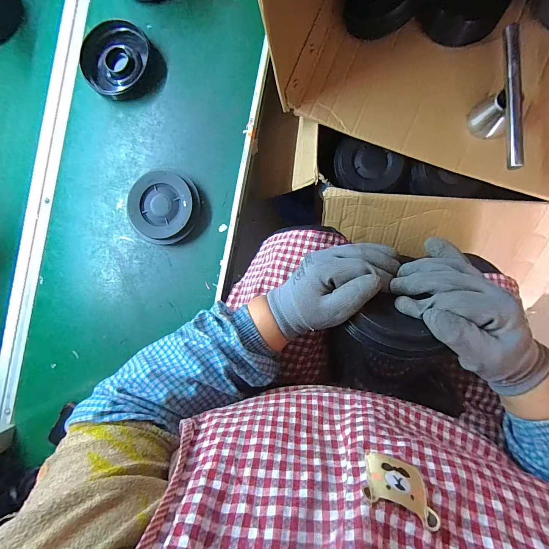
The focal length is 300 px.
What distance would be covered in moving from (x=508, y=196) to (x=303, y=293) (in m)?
0.405

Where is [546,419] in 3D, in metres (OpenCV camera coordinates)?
(0.234, 0.125, 0.258)

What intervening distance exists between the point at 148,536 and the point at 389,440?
0.164 meters

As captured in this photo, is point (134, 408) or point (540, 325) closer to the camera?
point (134, 408)

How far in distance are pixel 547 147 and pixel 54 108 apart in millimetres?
818

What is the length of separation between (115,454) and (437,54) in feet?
2.268

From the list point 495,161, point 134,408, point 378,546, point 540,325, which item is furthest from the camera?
point 540,325

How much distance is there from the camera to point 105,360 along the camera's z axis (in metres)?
0.508

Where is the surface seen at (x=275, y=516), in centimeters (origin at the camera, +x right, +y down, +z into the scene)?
(0.1, 14.5, 17.8)

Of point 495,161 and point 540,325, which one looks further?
point 540,325

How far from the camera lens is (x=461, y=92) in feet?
1.595

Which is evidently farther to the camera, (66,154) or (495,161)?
(66,154)

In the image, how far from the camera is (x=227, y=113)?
0.509 meters

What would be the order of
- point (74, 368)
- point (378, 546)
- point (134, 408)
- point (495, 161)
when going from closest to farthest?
point (378, 546), point (134, 408), point (495, 161), point (74, 368)

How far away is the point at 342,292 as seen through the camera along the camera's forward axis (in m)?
0.281

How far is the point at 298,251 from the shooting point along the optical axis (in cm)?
37.5

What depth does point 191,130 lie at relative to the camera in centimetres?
50.6

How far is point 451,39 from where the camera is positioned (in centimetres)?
49.0

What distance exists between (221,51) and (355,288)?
0.490m

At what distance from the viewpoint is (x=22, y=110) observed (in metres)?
0.556

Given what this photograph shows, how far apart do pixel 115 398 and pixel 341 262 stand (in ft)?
0.808

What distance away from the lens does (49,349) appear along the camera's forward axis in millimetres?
520

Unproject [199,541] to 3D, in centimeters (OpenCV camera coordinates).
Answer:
(-4.1, 14.7, 16.4)
